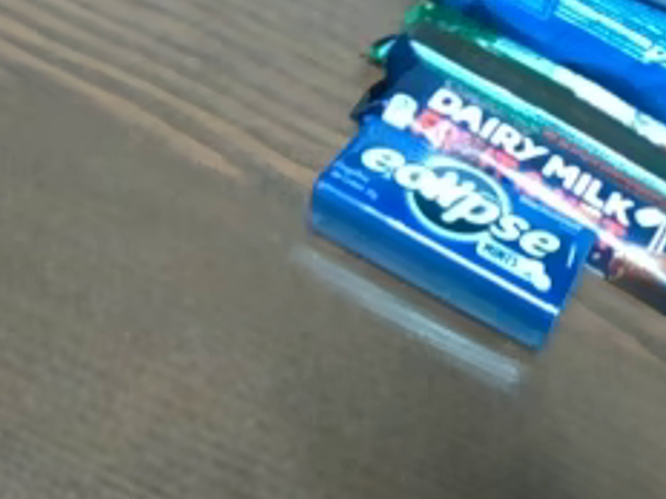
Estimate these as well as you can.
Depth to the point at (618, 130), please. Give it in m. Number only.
0.311

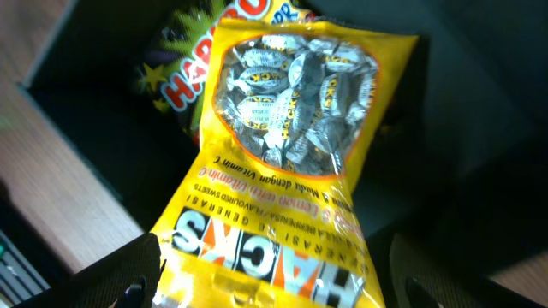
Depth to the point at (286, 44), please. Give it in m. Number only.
0.139

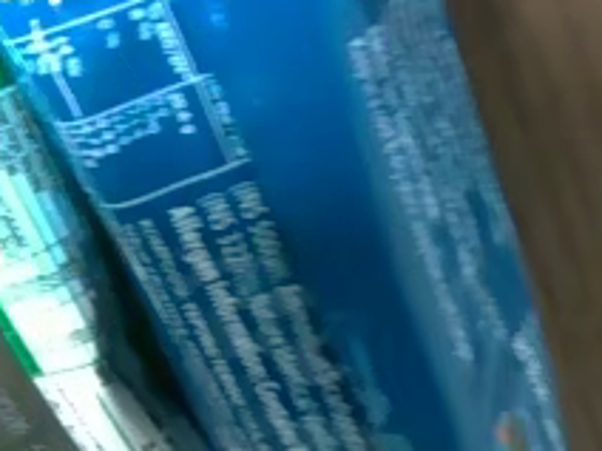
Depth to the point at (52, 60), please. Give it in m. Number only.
0.090

